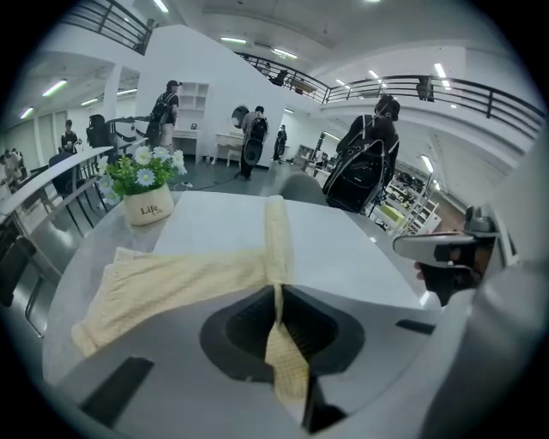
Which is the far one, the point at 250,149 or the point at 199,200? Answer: point at 250,149
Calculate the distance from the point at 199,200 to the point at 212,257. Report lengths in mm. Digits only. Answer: 227
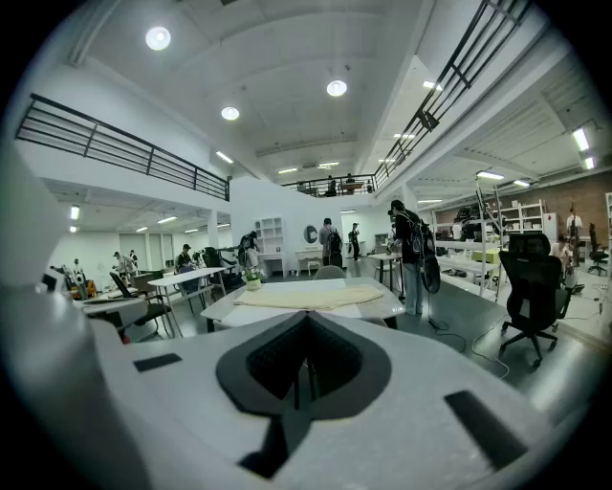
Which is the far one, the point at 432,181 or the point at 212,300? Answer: point at 432,181
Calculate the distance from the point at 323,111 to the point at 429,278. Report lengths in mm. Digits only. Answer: 6691
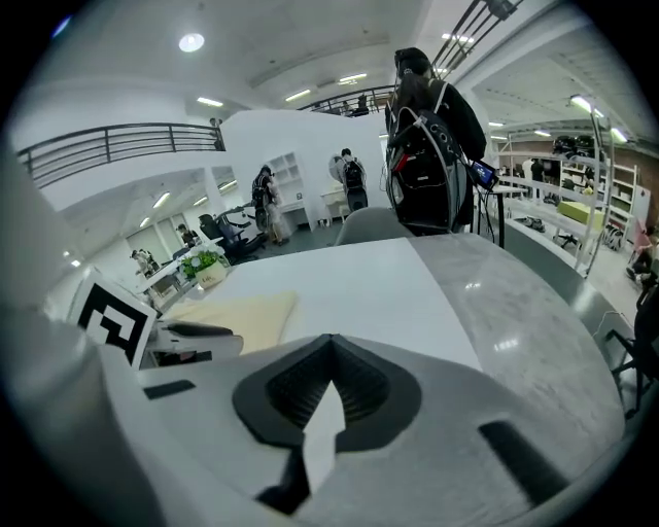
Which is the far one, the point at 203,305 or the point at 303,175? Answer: point at 303,175
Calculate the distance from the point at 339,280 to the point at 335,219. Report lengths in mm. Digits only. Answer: 3689
